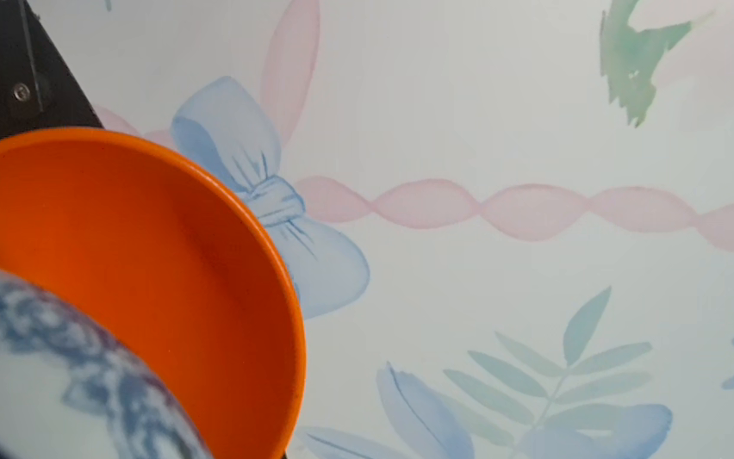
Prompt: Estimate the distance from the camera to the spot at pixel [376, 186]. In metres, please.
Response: 0.32

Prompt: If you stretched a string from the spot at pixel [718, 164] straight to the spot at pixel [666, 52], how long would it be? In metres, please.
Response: 0.06

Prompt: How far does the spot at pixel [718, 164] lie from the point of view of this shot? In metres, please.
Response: 0.33

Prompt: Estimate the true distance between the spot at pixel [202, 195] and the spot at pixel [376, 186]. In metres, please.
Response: 0.19

